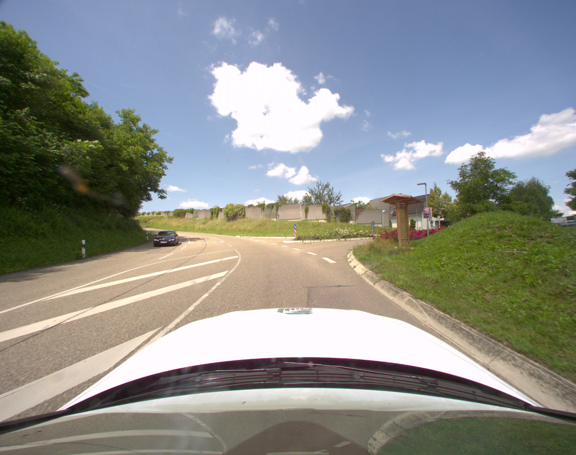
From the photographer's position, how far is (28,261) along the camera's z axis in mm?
9872

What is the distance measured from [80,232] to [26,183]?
4.39 meters

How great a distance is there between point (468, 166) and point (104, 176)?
32.8 meters

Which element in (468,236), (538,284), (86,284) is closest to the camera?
(538,284)

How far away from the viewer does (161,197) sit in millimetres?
27297

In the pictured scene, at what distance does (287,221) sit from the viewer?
130 feet

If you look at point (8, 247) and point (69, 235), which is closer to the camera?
point (8, 247)

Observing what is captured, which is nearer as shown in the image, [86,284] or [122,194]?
[86,284]

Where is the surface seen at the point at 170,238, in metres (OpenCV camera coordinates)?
(-11.54, 1.19, 20.45)

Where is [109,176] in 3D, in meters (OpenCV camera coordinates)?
(-15.93, -4.26, 18.77)

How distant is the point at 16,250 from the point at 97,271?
5.00 meters

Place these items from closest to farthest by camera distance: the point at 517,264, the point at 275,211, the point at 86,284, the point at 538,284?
the point at 538,284
the point at 517,264
the point at 86,284
the point at 275,211

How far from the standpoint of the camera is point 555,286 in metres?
3.51

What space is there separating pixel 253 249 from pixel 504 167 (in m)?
24.0

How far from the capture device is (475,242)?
249 inches

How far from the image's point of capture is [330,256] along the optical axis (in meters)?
10.4

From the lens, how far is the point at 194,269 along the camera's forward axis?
27.3 feet

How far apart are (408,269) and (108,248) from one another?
20.1 metres

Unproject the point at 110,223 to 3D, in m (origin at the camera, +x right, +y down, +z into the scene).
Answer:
(-16.72, -0.24, 19.81)

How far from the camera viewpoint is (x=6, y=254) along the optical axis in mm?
9354

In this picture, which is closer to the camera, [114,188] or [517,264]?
[517,264]

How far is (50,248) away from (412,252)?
18.2 meters

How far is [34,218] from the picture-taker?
477 inches
